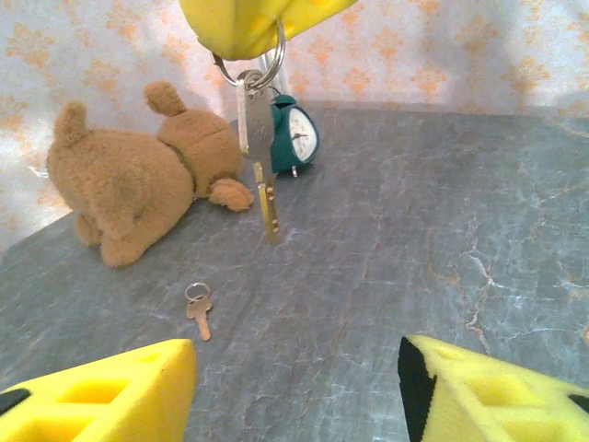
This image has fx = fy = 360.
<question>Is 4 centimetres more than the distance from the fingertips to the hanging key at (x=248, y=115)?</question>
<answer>no</answer>
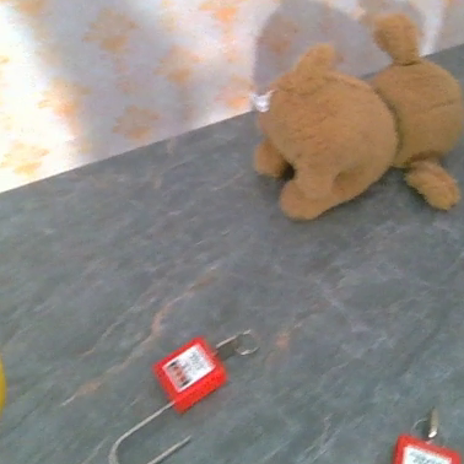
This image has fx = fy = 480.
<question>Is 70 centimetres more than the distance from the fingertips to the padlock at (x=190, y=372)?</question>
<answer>yes</answer>
